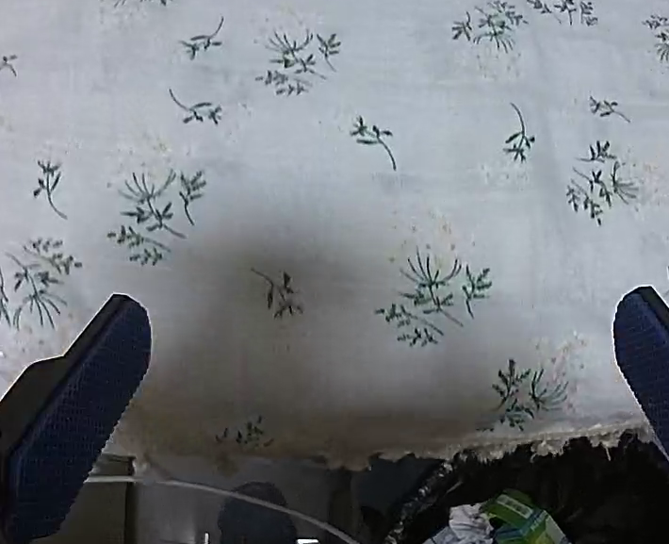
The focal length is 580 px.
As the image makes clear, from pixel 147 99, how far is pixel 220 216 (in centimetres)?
7.0

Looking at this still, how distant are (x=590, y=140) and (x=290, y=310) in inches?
6.52

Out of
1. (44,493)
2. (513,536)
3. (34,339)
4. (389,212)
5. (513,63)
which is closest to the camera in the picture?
(44,493)

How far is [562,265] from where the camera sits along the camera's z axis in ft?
0.753

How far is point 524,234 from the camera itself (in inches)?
9.25

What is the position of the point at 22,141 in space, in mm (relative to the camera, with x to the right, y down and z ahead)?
(-143, -52, 232)

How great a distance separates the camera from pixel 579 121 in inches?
10.34

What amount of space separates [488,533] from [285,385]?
0.448m

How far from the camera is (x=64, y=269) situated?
21.4 cm

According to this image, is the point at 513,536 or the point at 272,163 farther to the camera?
the point at 513,536

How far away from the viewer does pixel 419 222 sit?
23.6cm

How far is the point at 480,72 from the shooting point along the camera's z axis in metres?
0.267

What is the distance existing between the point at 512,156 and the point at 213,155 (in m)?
0.132

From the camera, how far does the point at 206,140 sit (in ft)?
0.792

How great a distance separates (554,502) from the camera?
555 millimetres

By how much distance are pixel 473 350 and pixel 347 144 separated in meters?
0.102

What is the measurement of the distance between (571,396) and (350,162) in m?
0.133

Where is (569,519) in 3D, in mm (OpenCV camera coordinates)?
(238, 275, 545)

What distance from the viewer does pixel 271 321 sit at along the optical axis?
0.705 feet

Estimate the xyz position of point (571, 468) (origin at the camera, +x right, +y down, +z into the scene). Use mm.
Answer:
(221, 200, 510)

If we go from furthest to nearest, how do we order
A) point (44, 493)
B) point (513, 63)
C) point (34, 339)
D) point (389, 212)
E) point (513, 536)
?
1. point (513, 536)
2. point (513, 63)
3. point (389, 212)
4. point (34, 339)
5. point (44, 493)

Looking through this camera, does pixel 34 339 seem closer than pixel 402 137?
Yes
